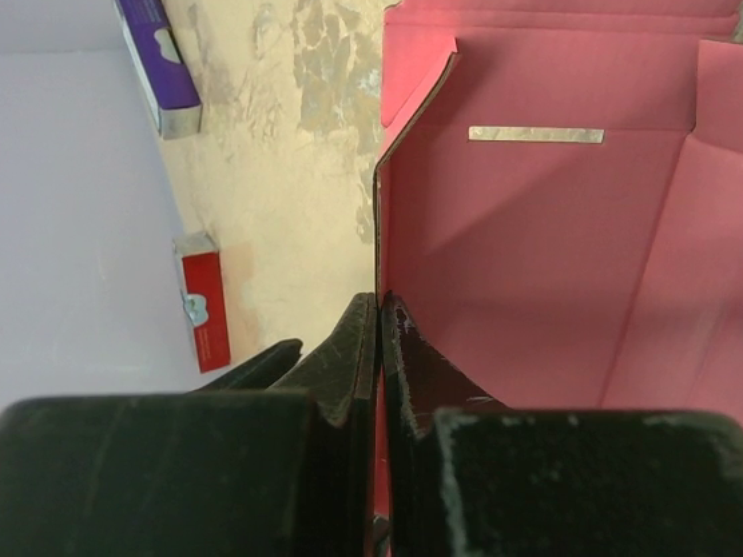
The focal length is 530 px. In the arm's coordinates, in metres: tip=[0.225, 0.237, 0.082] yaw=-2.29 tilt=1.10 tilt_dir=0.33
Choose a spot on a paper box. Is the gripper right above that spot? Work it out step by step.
Paper box: at (591, 222)
Going straight down, the gripper lands at: (442, 289)
Offset right in the picture ≈ 0.022 m
Offset up in the picture ≈ 0.022 m
Picture right, in the arm's axes = (cos(yaw), sin(yaw)) = (cos(-2.29), sin(-2.29)) = (-0.659, -0.752)
Picture up, in the arm's axes = (-sin(yaw), cos(yaw)) = (0.752, -0.659)
Move = offset right × picture right + offset up × picture up = 0.022 × (-0.659, -0.752) + 0.022 × (0.752, -0.659) = (0.002, -0.031) m
Goal = tip + move = (0.225, 0.237) + (0.002, -0.031) = (0.227, 0.206) m
Distance to move = √(0.002² + (-0.031)²) = 0.031 m
Lined up (within 0.02 m)? 0.031 ≥ 0.02, so no
